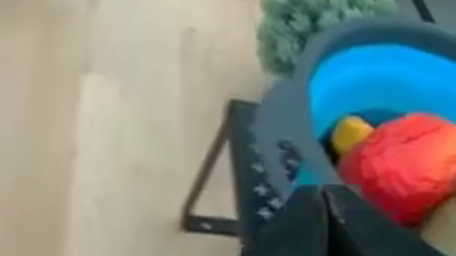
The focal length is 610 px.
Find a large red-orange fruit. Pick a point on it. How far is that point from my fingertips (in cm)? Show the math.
Where the fingertips would meet: pixel (318, 209), depth ≈ 10.9 cm
Large red-orange fruit: pixel (413, 160), depth ≈ 32.1 cm
Forward = object depth − fingertip depth = 32.1 − 10.9 = 21.2 cm
Right of the fingertips ≈ 7.1 cm
Down from the fingertips ≈ 1.1 cm
Total distance = √(forward² + right² + down²) = √(21.2² + 7.1² + 1.1²) = 22.4 cm
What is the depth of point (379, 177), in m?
0.31
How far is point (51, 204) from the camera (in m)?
0.45
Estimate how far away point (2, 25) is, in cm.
56.6
